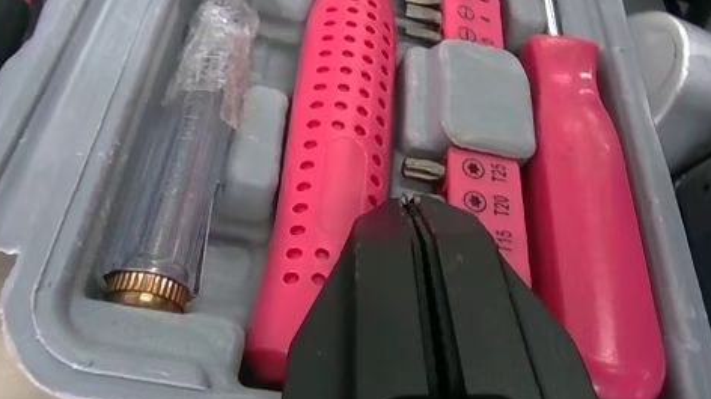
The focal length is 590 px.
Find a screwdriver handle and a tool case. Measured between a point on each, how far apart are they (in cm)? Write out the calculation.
Screwdriver handle: pixel (591, 271), depth ~ 10.8 cm
Tool case: pixel (35, 193), depth ~ 9.3 cm
Difference in the image plane ~ 9.6 cm
Depth difference = 10.8 - 9.3 = 1.5 cm
Distance = sqrt(difference in the image plane**2 + depth difference**2) = sqrt(9.6**2 + 1.5**2) = 9.7 cm
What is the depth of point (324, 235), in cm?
10.2
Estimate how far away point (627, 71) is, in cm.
15.0
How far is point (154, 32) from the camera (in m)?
0.115
